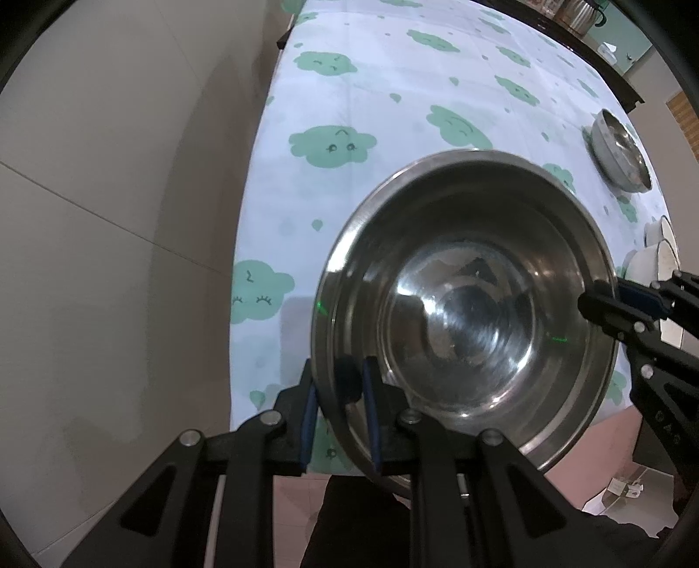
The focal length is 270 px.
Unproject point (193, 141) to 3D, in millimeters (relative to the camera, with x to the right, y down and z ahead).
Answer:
(-322, -343, 444)

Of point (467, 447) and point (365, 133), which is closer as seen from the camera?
point (467, 447)

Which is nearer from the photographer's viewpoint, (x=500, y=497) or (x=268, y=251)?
(x=500, y=497)

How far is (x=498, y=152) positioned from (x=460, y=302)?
0.307ft

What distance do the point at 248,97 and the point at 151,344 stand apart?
0.844 m

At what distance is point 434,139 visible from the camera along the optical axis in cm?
18.9

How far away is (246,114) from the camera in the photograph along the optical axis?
0.705 meters

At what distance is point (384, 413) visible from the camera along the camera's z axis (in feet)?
0.272

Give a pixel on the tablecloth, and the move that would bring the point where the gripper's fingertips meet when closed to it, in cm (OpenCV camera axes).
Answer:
(371, 109), offset (2.7, -19.9, 6.0)

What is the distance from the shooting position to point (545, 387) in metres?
0.131

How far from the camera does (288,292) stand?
17.4cm

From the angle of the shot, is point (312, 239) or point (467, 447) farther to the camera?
point (312, 239)

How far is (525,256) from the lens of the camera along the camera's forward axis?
0.467ft

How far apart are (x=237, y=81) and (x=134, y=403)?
0.877 metres

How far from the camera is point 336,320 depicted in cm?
10.9

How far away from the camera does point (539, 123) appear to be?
19.7 cm

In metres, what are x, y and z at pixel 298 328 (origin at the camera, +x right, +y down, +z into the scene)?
(-0.028, 0.019, 0.172)

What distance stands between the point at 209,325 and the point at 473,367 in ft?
1.993
